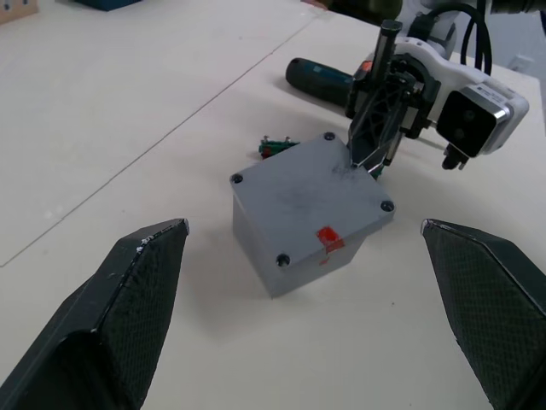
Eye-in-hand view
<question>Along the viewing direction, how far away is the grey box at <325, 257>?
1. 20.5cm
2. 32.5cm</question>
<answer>1</answer>
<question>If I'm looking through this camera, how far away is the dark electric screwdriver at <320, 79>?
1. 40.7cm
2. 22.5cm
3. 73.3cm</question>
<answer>1</answer>
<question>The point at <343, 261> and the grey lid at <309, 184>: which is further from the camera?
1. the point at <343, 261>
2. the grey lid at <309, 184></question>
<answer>1</answer>
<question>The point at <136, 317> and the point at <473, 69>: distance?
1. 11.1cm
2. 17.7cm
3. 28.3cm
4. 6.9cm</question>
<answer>3</answer>
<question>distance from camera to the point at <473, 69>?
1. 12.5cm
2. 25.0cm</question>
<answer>2</answer>
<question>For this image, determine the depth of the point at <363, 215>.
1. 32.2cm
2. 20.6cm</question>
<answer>2</answer>
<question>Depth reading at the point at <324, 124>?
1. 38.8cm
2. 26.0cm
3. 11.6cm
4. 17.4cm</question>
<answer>1</answer>
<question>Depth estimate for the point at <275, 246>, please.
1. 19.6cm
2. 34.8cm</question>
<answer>1</answer>
